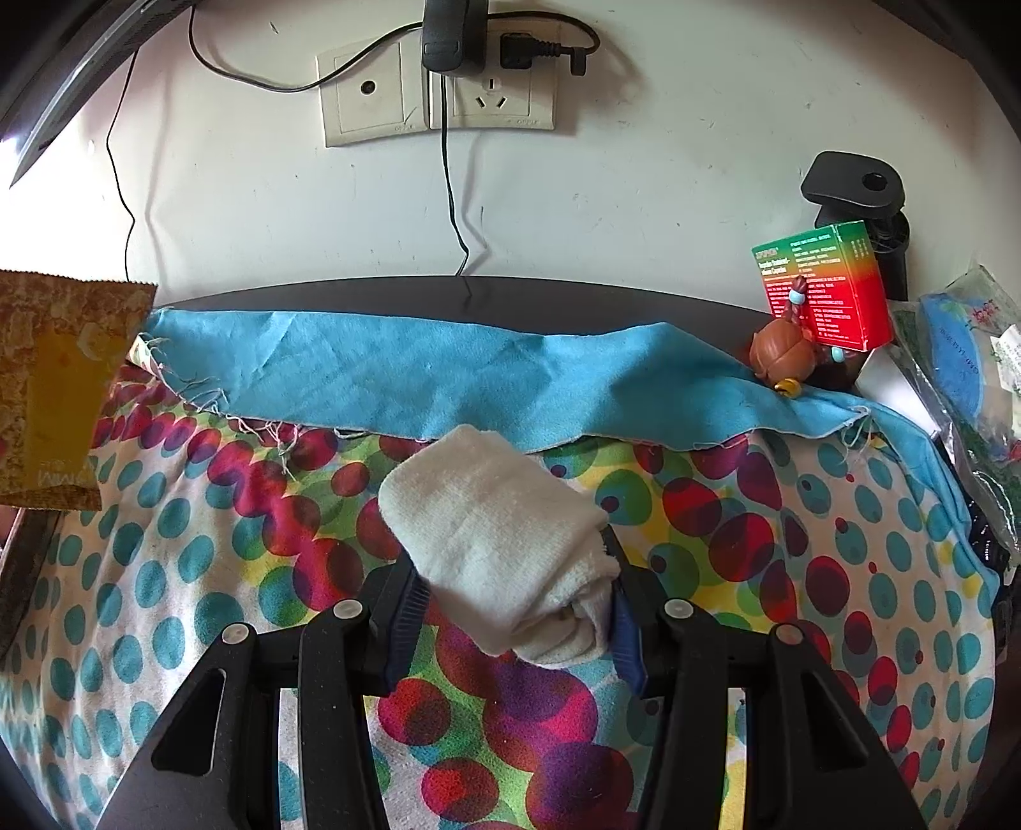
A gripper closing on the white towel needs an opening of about 44 mm.
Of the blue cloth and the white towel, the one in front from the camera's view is the white towel.
